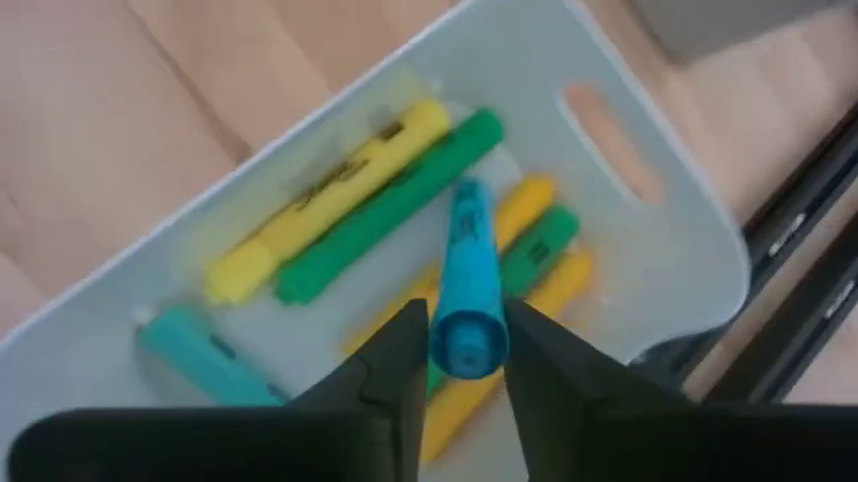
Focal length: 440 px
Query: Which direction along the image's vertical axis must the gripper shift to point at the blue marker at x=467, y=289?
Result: up
